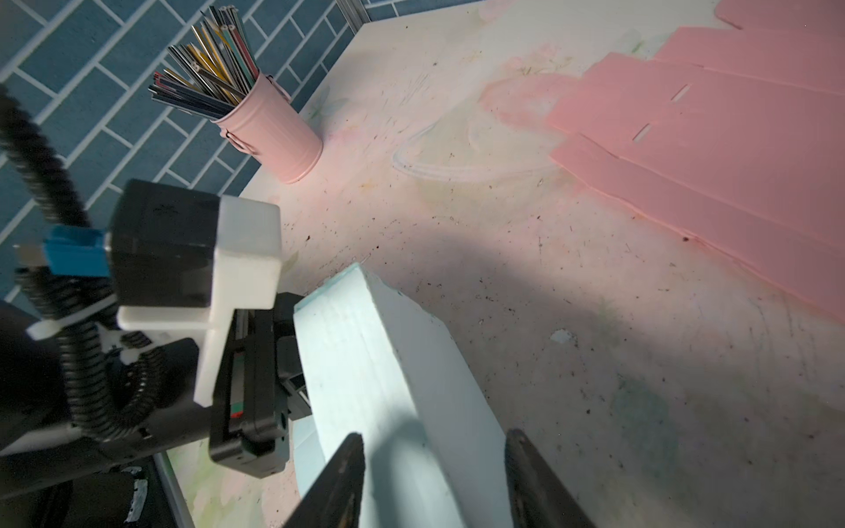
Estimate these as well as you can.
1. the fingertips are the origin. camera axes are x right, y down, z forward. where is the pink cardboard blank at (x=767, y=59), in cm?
(26.5, -21.1, 14.0)
